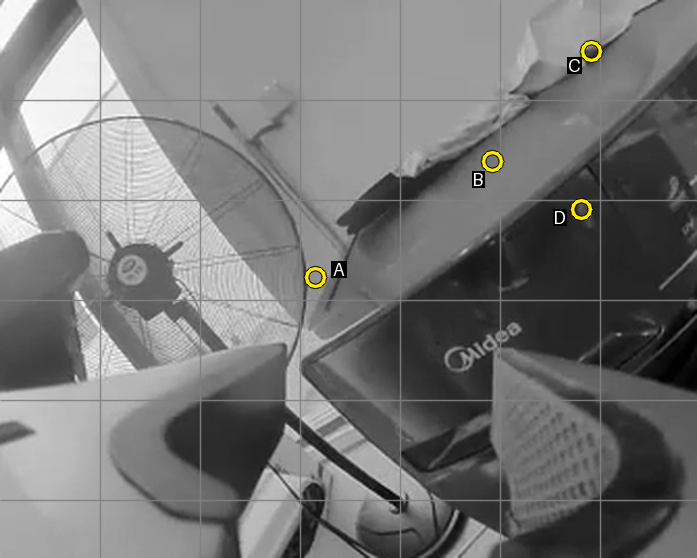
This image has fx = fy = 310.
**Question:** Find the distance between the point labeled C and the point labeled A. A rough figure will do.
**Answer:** 82 centimeters

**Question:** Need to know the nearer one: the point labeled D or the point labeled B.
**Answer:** The point labeled D

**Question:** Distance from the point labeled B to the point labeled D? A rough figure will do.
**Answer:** 14 centimeters

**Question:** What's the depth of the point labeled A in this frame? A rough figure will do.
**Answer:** 91 centimeters

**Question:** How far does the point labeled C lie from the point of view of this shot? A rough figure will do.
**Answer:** 24 centimeters

